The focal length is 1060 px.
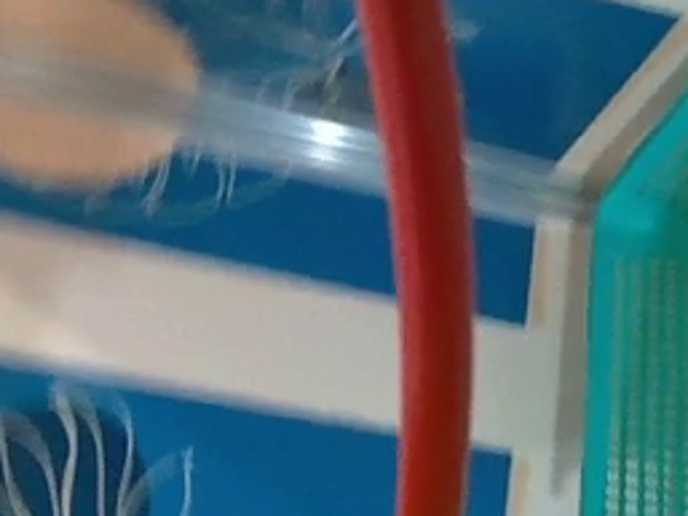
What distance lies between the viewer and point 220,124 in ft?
2.99

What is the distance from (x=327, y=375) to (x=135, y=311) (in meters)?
0.17

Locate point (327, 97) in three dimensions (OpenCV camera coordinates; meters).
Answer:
(-0.013, -0.135, 0.879)

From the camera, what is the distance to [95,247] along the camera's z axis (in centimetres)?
87.5

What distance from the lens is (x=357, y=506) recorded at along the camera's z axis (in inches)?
33.05

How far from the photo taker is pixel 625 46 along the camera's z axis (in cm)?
73.8

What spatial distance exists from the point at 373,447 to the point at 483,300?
162 mm

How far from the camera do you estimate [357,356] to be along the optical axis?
2.887 feet

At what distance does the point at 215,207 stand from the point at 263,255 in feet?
0.19

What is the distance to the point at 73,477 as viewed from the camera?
814 mm

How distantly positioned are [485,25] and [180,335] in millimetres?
348

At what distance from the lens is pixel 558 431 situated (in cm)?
88.6

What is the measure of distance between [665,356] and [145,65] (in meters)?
0.48

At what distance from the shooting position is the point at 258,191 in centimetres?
91.4

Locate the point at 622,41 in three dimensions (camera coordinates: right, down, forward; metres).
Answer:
(0.197, -0.154, 0.732)

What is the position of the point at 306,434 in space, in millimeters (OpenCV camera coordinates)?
(-29, 141, 852)

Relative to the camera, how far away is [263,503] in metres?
0.83
